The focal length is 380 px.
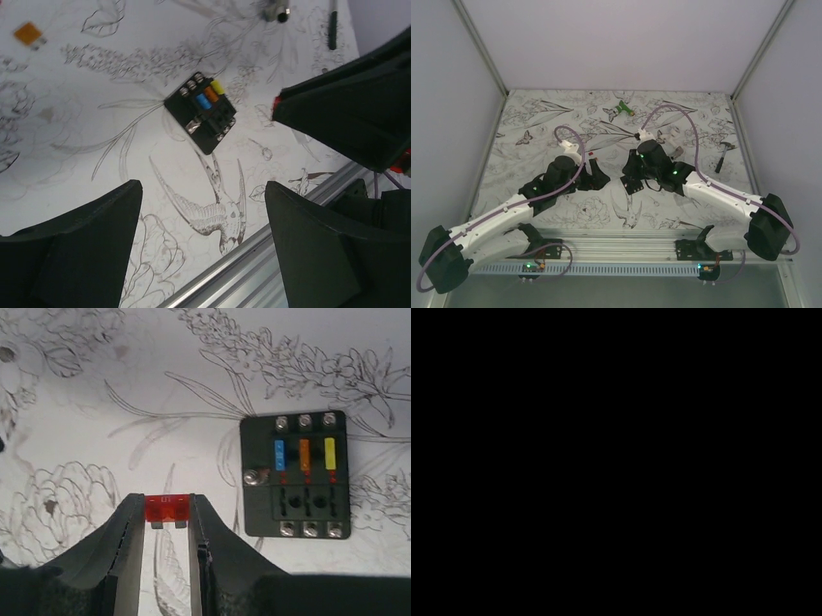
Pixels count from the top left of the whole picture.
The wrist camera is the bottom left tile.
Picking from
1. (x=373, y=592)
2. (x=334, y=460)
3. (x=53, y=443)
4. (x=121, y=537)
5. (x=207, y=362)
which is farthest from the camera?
(x=53, y=443)

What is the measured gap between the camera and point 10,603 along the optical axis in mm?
32

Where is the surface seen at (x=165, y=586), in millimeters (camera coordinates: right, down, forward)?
(-33, 101, 308)

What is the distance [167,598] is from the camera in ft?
1.008

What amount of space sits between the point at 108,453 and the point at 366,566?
0.693 feet

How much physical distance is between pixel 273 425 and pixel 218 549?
18.9cm

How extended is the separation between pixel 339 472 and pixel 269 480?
0.151ft

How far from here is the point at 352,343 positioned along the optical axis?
25.7 centimetres

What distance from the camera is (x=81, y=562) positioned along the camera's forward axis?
0.258ft

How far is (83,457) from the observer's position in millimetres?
327

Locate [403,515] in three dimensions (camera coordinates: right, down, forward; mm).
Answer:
(125, 34, 253)

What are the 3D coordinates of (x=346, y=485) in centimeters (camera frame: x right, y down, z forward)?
(8.7, 1.5, 24.5)

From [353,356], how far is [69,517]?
0.262m

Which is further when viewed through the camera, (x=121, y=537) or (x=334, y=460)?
(x=334, y=460)

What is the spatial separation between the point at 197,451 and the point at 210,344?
82mm

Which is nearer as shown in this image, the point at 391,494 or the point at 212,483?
the point at 391,494

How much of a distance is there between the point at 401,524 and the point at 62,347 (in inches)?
11.84

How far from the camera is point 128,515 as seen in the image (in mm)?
113

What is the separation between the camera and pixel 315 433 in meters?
0.247

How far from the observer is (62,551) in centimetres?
33.9

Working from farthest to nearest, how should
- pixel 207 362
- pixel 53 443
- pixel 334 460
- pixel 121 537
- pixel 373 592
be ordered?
1. pixel 53 443
2. pixel 207 362
3. pixel 334 460
4. pixel 121 537
5. pixel 373 592

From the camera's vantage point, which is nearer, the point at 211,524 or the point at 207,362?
the point at 211,524

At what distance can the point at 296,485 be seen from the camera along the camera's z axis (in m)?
0.252
